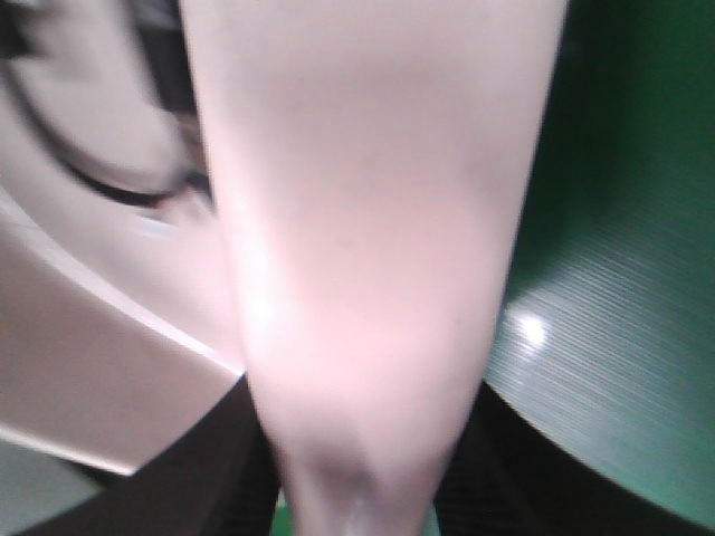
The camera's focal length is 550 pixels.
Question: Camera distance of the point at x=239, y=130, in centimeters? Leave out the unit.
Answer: 7

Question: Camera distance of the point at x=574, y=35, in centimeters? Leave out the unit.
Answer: 11

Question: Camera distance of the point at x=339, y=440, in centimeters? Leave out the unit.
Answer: 8

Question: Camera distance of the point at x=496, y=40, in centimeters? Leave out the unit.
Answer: 7

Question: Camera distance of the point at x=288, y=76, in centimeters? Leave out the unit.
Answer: 7

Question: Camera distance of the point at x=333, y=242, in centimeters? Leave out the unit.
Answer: 8

